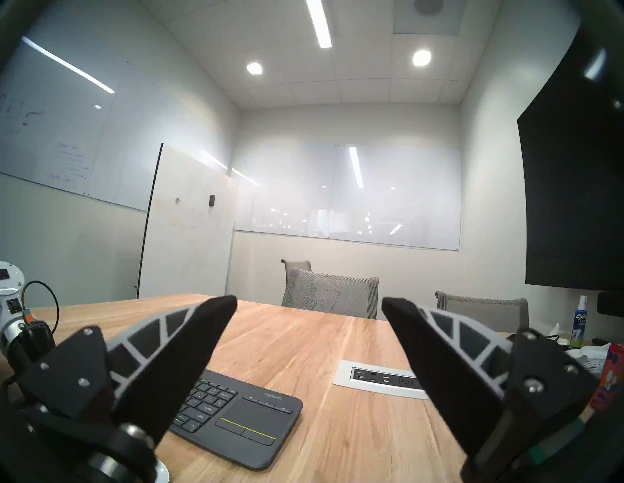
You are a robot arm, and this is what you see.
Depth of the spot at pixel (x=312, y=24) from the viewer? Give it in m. About 2.030 meters.
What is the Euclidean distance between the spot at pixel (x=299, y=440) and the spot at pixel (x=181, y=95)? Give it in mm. About 3153 millimeters.
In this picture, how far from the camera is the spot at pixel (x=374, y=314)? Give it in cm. About 105.6 centimeters.
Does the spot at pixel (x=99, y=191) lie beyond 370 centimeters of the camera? No.
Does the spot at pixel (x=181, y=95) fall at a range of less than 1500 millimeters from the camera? No.
